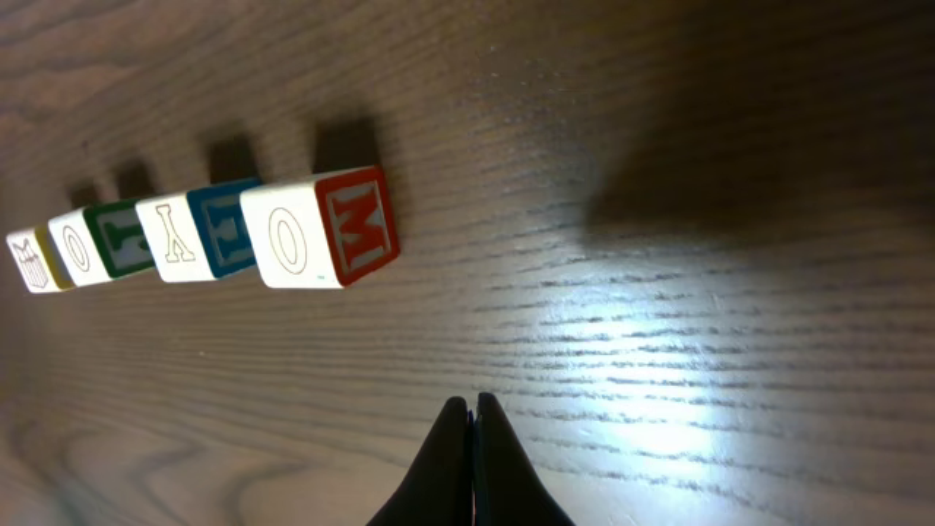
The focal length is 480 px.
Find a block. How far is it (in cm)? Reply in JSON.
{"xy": [319, 218], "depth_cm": 12.3}
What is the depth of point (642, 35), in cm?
10.4
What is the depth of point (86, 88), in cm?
20.1
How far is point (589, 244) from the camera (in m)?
0.124
